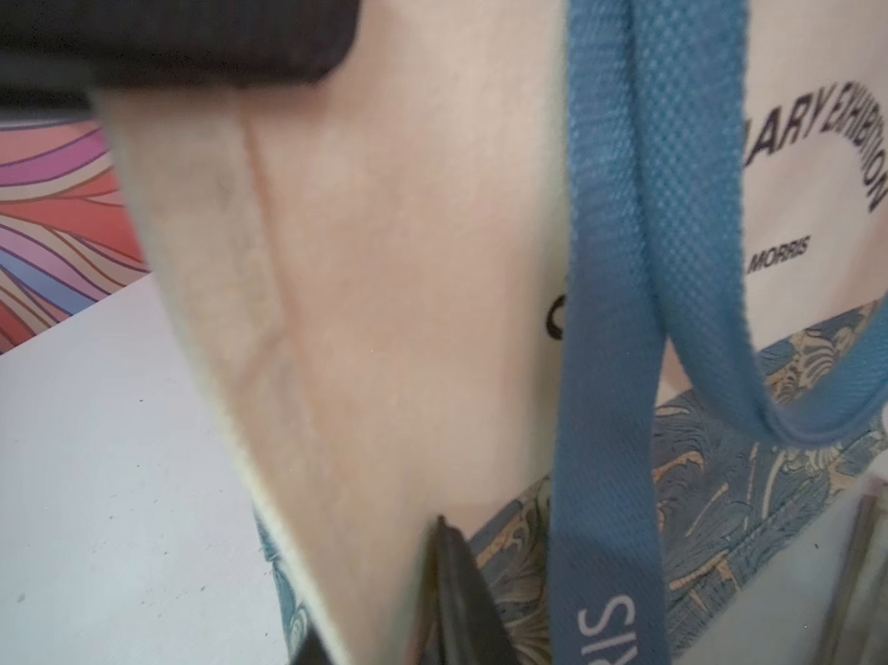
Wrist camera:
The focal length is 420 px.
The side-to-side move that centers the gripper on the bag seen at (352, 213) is one centimetre to the left.
